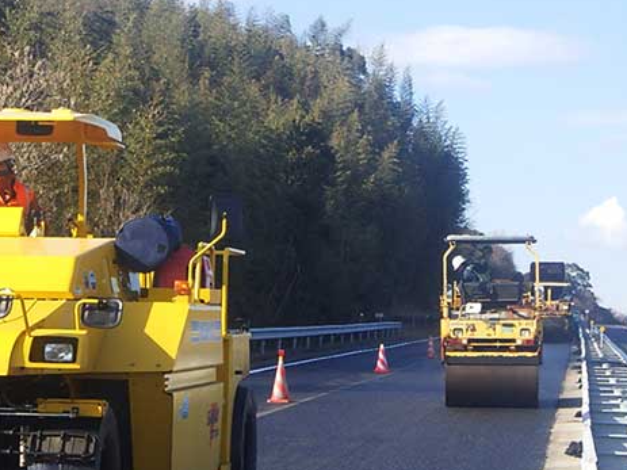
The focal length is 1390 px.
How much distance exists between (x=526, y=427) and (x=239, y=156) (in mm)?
39474

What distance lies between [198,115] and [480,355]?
1340 inches

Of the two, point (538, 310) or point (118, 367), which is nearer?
point (118, 367)

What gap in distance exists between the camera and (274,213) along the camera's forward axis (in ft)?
197

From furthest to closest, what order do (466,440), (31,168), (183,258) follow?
(31,168), (466,440), (183,258)

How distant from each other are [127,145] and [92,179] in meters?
4.64

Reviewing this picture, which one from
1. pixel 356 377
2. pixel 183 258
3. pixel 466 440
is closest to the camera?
pixel 183 258

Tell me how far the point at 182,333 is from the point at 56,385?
0.71 meters

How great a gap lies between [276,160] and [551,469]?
48.4 m

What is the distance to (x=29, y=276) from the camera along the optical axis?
7325mm

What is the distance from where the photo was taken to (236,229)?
8.60 m

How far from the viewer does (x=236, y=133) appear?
58.0 meters

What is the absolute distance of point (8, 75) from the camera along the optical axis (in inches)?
1157

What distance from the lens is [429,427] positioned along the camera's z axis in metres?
17.5

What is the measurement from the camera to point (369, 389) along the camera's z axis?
82.0ft

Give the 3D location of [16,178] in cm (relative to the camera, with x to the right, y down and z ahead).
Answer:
(-193, -37, 902)

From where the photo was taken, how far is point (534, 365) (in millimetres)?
20573

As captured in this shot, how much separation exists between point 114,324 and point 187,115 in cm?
4574

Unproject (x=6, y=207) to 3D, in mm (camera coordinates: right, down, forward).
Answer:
(-1836, -162, 8258)

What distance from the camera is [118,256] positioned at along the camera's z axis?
812 centimetres

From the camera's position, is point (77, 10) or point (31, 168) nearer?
point (31, 168)

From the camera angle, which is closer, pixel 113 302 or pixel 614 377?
pixel 113 302

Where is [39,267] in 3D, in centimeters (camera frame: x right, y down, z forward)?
(-146, 17, 737)
